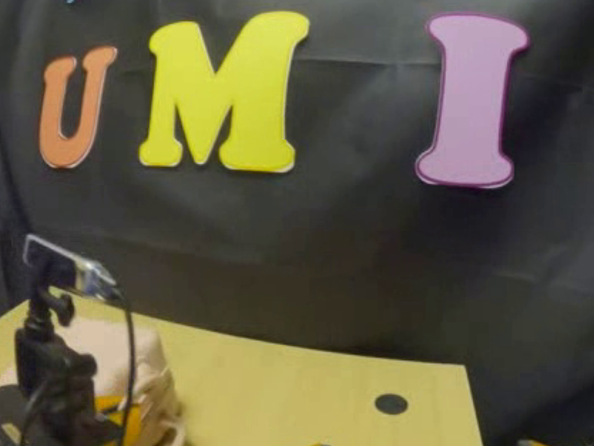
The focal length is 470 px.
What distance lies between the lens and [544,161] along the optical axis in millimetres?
724

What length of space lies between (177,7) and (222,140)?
34.2cm

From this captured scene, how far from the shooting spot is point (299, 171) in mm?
835

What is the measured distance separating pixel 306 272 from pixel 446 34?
545 mm

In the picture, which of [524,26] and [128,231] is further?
[128,231]

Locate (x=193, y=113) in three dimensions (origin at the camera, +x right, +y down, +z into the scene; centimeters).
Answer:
(-20.7, -24.0, 86.8)

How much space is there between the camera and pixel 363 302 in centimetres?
85.5

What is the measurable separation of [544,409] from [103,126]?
1165 millimetres

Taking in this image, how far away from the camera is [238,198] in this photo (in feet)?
2.876

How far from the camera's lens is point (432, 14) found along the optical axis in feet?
2.373

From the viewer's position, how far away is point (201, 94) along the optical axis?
2.812 feet

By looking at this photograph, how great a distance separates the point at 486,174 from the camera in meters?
0.741

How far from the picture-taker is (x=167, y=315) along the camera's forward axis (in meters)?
0.968

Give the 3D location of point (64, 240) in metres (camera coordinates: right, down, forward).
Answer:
(-0.559, 0.023, 1.011)

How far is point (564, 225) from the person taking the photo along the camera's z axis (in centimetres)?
73.5

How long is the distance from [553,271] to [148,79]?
2.931 ft

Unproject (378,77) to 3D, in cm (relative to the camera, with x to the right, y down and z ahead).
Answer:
(12.7, -28.9, 77.1)

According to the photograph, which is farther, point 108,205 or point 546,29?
point 108,205

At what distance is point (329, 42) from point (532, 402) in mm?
897

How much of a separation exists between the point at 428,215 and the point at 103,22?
2.840ft
